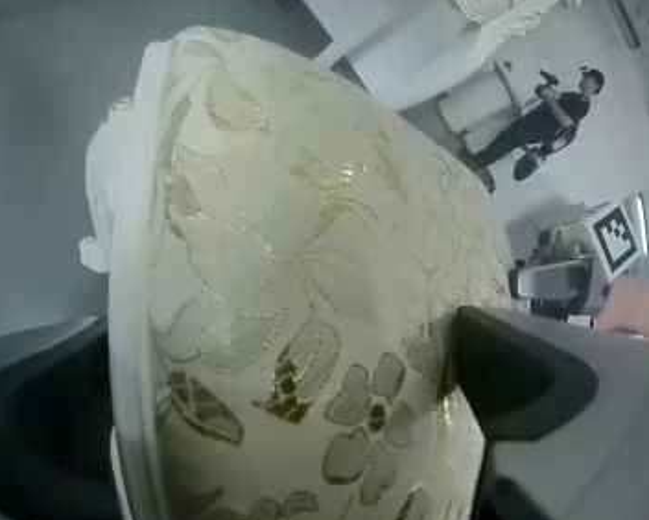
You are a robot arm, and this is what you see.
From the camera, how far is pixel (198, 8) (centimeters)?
about 51.5 cm
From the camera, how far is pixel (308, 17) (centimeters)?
about 83.3 cm
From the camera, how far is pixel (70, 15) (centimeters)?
about 27.1 cm
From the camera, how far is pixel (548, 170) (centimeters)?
about 304.2 cm
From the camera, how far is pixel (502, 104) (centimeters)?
about 235.8 cm
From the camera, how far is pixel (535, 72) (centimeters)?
about 237.3 cm
